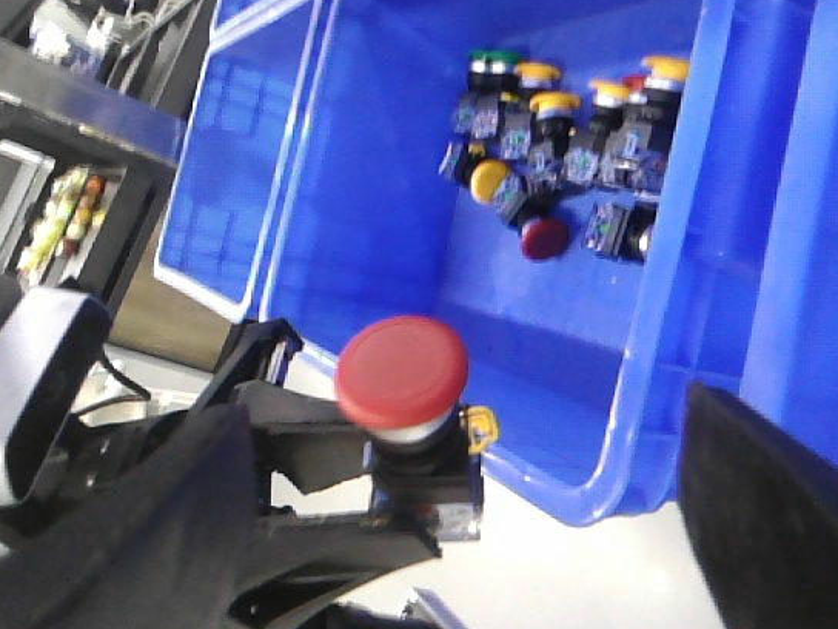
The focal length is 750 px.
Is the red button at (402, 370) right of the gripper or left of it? left
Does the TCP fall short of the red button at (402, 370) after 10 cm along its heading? no
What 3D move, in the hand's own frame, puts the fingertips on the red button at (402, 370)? 1.5 cm to the left, 3.1 cm down, 7.9 cm forward
